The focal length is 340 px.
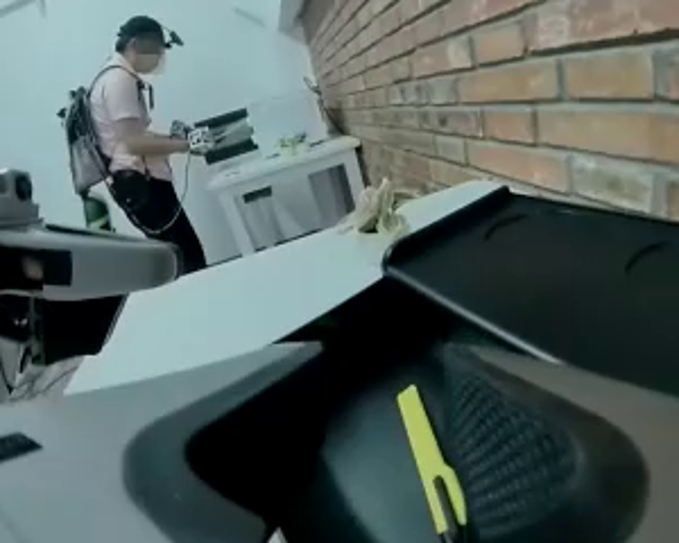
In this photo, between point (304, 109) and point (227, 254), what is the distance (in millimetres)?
1166

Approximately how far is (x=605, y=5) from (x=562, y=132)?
15.5 centimetres

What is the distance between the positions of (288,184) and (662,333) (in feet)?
6.74

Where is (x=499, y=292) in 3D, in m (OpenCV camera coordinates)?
(0.085, 0.014, 0.173)

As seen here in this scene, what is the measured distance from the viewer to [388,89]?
2.591 ft

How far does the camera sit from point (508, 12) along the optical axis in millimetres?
306

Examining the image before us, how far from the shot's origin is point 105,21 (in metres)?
1.55

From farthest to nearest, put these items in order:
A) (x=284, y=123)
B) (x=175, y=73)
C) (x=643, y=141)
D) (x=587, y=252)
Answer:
(x=175, y=73) → (x=284, y=123) → (x=643, y=141) → (x=587, y=252)

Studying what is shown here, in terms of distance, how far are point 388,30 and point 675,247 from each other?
0.76 meters

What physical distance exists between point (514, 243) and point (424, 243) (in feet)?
0.21

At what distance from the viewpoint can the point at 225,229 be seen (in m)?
2.08

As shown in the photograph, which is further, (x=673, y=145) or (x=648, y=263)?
(x=673, y=145)

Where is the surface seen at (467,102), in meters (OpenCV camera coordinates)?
(0.208, -0.273, 0.483)

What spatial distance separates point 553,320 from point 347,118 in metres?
1.38

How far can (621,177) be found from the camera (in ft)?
0.88

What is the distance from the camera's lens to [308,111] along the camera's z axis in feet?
4.28

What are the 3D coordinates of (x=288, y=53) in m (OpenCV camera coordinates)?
(-0.345, -1.273, 1.757)

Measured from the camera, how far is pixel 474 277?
19.2 cm

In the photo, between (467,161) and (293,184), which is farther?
(293,184)

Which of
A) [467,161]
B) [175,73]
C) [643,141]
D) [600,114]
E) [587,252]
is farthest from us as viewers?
[175,73]

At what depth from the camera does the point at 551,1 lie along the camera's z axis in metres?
0.24

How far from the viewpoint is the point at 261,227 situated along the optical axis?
208.3 centimetres

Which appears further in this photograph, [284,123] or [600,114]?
[284,123]
